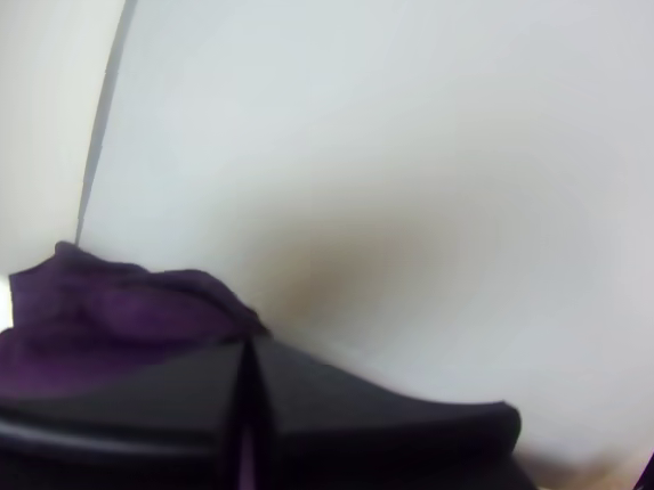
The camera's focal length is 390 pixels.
Say the depth of the point at [17, 211]. In cm, please. Digits only.
77.9
Hey, which is nearer the camera, the point at [416, 386] or the point at [560, 282]?
point at [560, 282]
nearer the camera? the point at [476, 389] or the point at [264, 194]
point at [264, 194]
How far from the camera would you say the point at [142, 149] is? In cm, please. Digits only.
66.6
is the camera less than 40 centimetres away from the point at [16, 84]
(yes/no)
No.
Tell me the distance between the point at [264, 194] and the point at [416, 386]. In cm, please. Digits only.
53.0
Measure how far the point at [16, 84] and the point at [560, 282] are from each other. In cm, please. Digits only.
121.9
